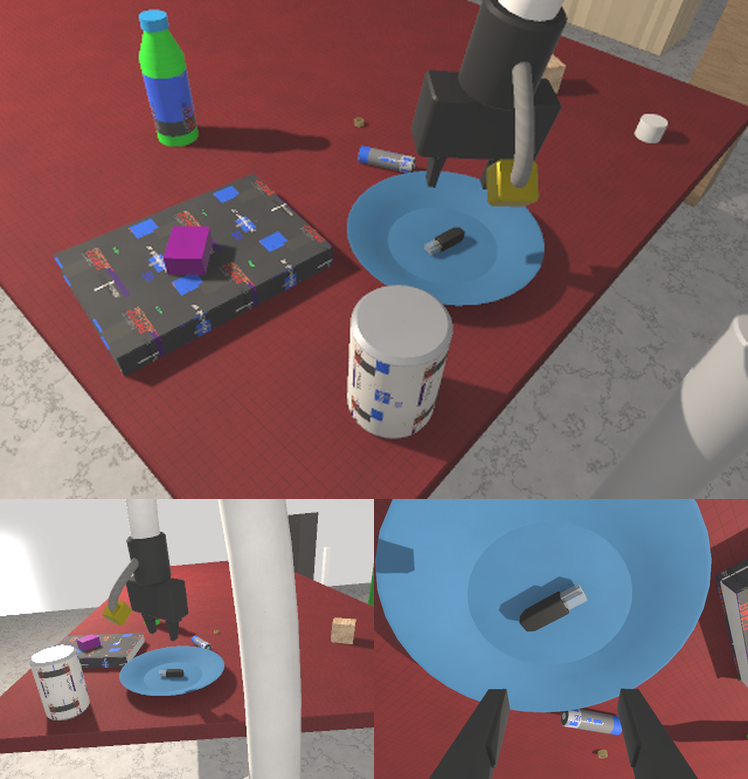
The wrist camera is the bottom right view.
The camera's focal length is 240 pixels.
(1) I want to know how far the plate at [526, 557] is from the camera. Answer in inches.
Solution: It's roughly 6.2in from the lens.
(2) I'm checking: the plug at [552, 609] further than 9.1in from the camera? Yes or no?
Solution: No
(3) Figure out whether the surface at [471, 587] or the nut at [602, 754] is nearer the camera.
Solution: That would be the surface at [471, 587].
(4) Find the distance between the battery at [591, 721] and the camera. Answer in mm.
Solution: 265mm or so.
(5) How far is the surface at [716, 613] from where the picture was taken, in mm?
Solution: It's roughly 203mm from the lens.
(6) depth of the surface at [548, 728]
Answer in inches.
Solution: 11.8in or so.
